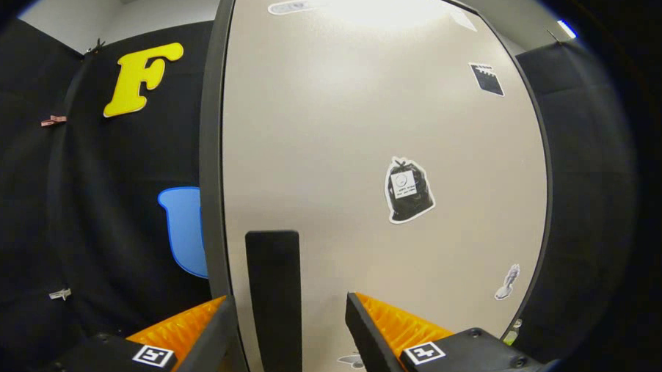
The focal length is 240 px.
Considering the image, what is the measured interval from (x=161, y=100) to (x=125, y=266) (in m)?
0.576

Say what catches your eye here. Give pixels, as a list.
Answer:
- cabinet door [372,130]
- black handle [273,303]

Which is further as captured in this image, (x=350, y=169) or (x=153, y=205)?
(x=153, y=205)

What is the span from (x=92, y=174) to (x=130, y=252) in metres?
0.300

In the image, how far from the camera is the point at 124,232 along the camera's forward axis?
0.481 m

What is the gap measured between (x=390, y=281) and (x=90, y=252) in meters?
0.820

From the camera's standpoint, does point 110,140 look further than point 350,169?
Yes

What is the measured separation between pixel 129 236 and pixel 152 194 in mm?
163

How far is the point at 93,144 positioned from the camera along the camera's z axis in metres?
0.445

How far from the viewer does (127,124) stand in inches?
19.16

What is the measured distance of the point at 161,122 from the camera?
52.2 cm

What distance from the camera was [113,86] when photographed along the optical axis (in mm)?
457

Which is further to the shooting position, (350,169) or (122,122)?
(122,122)

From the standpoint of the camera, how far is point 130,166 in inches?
19.52

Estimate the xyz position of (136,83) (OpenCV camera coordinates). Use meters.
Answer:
(-0.563, -0.379, 0.486)

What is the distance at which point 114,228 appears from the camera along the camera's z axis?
469 mm

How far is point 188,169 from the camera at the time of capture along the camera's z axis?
0.554 meters

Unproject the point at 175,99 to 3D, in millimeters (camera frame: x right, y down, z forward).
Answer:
(-422, -291, 531)
